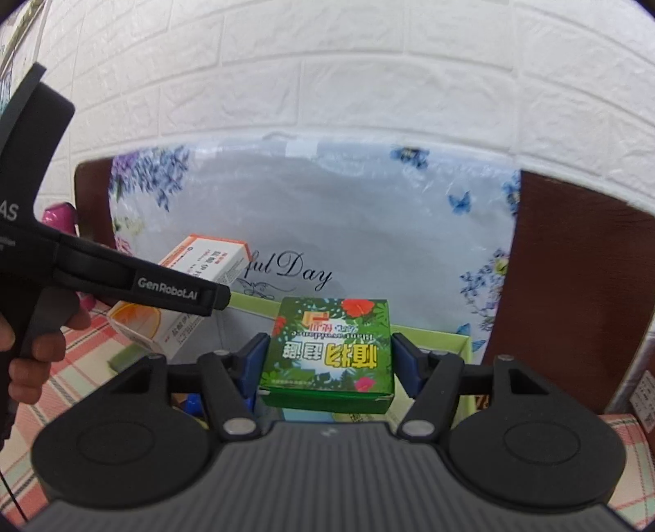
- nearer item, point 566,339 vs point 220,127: point 566,339
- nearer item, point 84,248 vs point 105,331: point 84,248
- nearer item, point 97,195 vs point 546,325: point 546,325
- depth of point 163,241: 333 mm
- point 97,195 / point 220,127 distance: 260 mm
